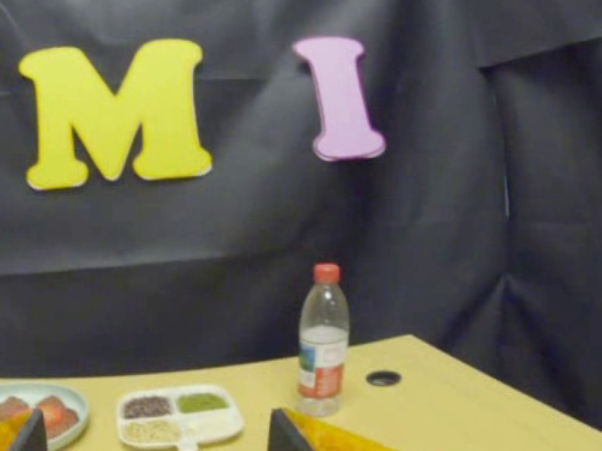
The depth of the wooden table at [511, 450] is 43.2 cm.
The depth of the spot at [95, 185] is 77.5 cm.
The depth of the white divided tray at [229, 424] is 51.7 cm.
